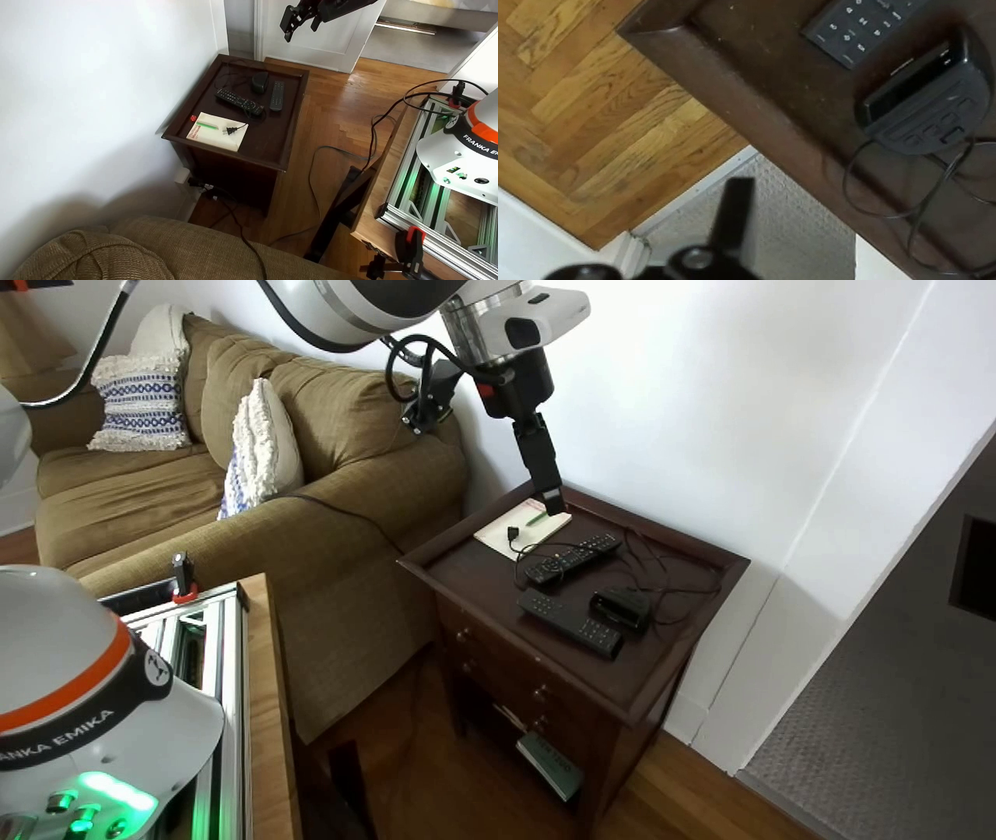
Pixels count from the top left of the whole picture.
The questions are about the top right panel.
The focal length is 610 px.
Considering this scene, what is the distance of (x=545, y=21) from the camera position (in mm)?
1294

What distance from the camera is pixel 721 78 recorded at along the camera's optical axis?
44.6 cm

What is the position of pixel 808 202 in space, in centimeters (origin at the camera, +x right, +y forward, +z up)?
(14.6, 140.7, -14.5)

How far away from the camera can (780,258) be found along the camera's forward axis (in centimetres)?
153.6

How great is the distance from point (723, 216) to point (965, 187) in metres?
0.41

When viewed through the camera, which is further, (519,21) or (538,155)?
(538,155)

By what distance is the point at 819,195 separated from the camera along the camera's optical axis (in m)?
0.49

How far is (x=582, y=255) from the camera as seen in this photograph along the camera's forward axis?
1.71 metres

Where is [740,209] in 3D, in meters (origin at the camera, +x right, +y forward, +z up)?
(-0.001, 0.136, -0.015)

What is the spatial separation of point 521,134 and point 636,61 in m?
0.39

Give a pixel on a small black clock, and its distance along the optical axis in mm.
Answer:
(931,95), 397 mm

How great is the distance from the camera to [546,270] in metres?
1.60

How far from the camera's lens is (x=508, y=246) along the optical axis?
1.57 metres

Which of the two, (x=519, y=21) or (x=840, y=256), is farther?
(x=840, y=256)

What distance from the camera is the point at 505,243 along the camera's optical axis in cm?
156.8

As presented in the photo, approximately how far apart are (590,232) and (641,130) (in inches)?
16.24

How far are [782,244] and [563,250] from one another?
1.955 ft

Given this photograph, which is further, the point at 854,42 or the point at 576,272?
the point at 854,42
